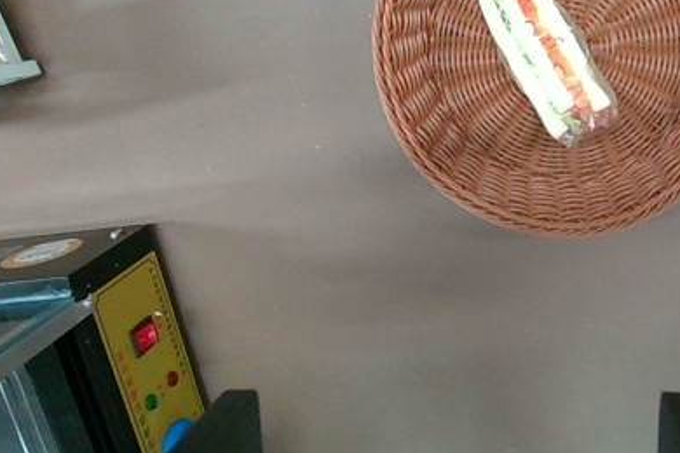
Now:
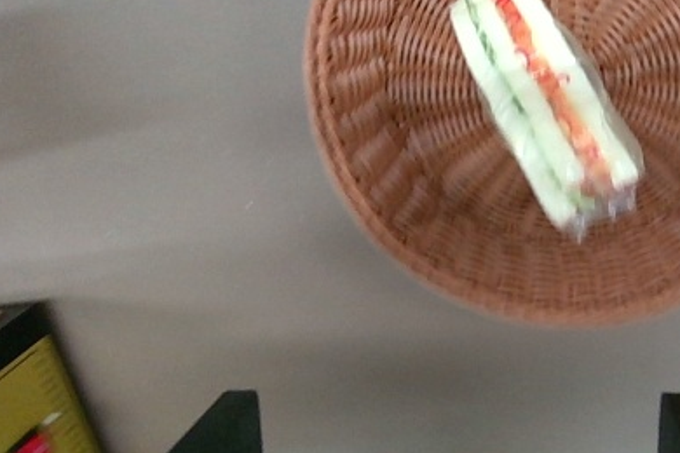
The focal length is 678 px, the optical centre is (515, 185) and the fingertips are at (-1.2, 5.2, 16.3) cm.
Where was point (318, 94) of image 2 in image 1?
[381, 54]
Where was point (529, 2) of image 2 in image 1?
out of view
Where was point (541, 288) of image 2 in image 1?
[542, 208]
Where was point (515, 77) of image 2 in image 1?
[525, 40]
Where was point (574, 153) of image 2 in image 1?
[566, 89]
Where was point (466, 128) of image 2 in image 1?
[487, 85]
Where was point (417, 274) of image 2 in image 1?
[449, 194]
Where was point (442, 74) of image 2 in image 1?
[470, 44]
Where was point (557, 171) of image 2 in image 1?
[554, 102]
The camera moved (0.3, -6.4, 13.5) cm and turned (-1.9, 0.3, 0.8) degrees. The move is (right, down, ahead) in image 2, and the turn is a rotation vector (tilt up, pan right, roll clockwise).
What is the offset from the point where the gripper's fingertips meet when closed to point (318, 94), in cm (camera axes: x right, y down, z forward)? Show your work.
Match in image 1: (381, 54)
Lens distortion: small
Corrected for the turn = (381, 54) rotated by (1.9, -0.3, -0.8) degrees = (374, 32)
Disparity in y = 32 − 94 = -62 px
Pixels from centre = 32 − 185 = -153 px
Depth = (focal length × move down − pixels from centre × move ahead) ÷ disparity = (678 × (-6.4) − (-153) × 13.5) ÷ (-62) = (-4339.2 − (-2065.5)) ÷ (-62) = -2273.7 ÷ (-62) = 36.7 cm
Right of the camera = (x − centre x) × depth ÷ focal length = (318 − 515) × 36.7 ÷ 678 = -10.7 cm
Down from the camera = (y − centre y) × depth ÷ focal length = (94 − 185) × 36.7 ÷ 678 = -4.9 cm
From the fingertips = (right, down, depth) − fingertips = (-10.7, -4.9, 36.7) − (-1.2, 5.2, 16.3) = (-9.5, -10.1, 20.4) cm
Would the fingertips close on that exact spot? no
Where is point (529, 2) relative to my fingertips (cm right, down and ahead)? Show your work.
Match in image 1: out of view, so can't triangulate
Depth by eye ≈ 34.7 cm
Right of the camera = (x − centre x) × depth ÷ focal length = (529 − 515) × 34.7 ÷ 678 = 0.7 cm
Down from the camera = (y − centre y) × depth ÷ focal length = (2 − 185) × 34.7 ÷ 678 = -9.4 cm
From the fingertips = (right, down, depth) − fingertips = (0.7, -9.4, 34.7) − (-1.2, 5.2, 16.3) = (1.9, -14.6, 18.4) cm
Would the fingertips close on that exact spot? no
